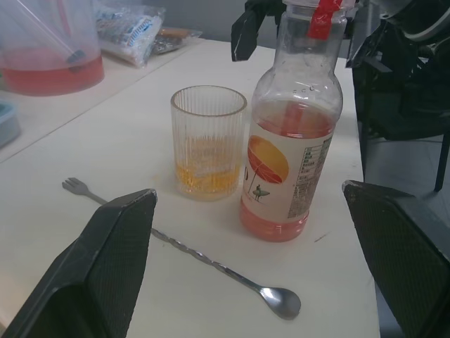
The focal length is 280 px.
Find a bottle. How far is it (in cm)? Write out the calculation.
Location: (297, 96)
Opposite edges: (252, 114), (335, 123)
Apparent size = sqrt((335 - 252)^2 + (123 - 114)^2) = 83 px
True size: about 5.6 cm
Distance = focal length * true size / apparent size = 280 * 5.6 / 83 = 18.9 cm
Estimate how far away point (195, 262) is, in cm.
22.1
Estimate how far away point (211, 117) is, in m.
0.22
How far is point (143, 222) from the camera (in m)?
0.09
